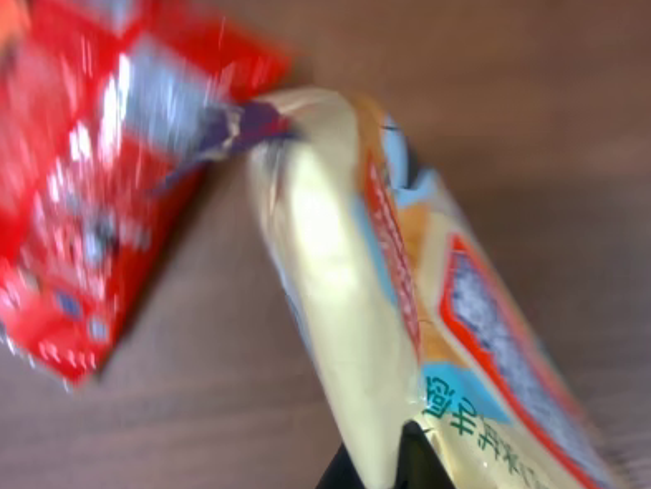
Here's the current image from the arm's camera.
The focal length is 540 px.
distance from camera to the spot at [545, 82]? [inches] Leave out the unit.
9.2

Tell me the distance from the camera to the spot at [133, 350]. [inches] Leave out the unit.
9.9

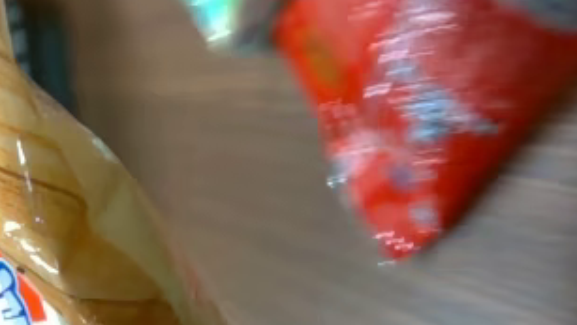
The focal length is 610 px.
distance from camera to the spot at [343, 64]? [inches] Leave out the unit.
9.0

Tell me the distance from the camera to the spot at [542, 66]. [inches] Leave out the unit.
7.1

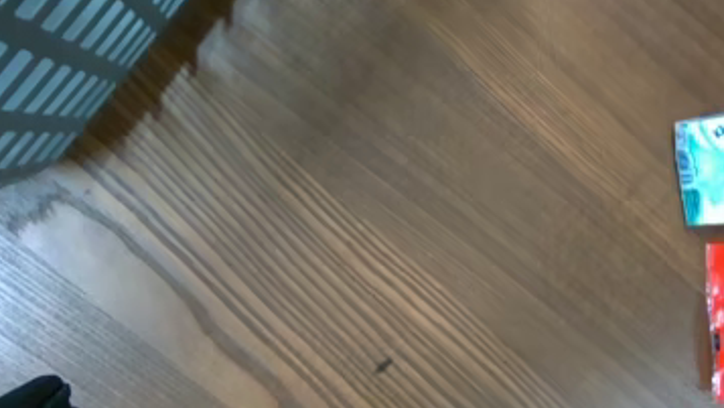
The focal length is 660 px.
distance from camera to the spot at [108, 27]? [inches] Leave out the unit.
11.7

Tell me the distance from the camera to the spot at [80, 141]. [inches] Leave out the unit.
16.8

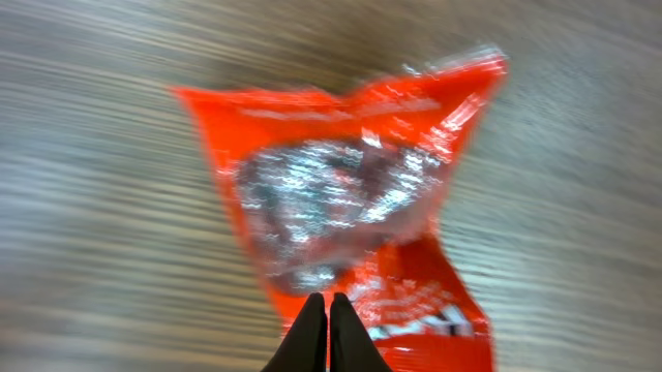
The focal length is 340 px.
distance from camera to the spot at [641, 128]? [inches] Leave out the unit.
6.1

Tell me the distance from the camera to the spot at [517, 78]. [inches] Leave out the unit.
5.6

